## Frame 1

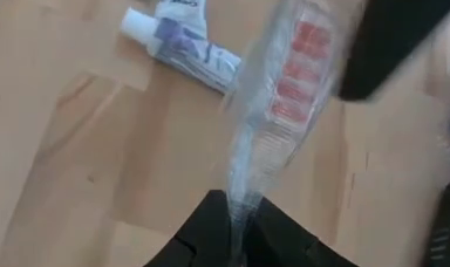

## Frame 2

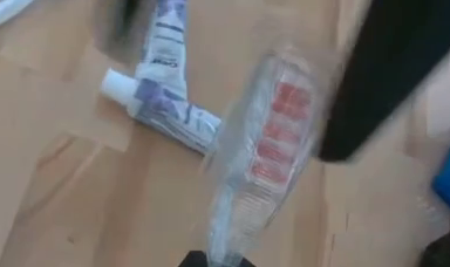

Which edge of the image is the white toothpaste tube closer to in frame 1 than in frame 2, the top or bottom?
top
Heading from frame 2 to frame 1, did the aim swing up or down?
down
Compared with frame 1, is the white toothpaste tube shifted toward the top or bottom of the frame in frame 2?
bottom
